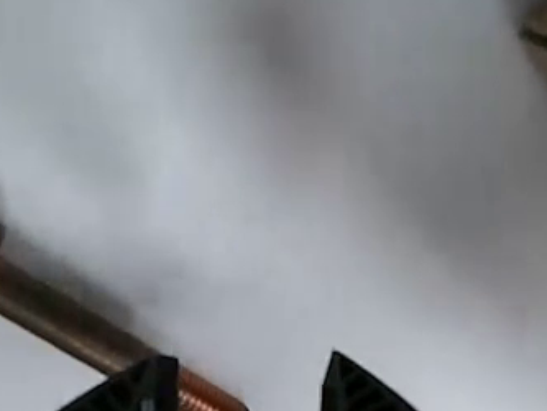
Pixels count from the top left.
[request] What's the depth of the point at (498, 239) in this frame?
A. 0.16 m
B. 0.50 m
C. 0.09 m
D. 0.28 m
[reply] A. 0.16 m
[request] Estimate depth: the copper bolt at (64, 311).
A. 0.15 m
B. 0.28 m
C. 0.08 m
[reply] A. 0.15 m
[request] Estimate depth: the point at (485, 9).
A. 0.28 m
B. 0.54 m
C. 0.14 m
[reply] C. 0.14 m
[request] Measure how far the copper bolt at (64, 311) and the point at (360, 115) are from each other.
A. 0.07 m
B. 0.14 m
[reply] A. 0.07 m
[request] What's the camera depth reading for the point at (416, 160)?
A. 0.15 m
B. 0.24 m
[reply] A. 0.15 m
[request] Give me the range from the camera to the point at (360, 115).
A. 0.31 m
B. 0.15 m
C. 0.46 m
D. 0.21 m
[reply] B. 0.15 m
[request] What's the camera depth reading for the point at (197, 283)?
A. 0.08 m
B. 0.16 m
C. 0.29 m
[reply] B. 0.16 m
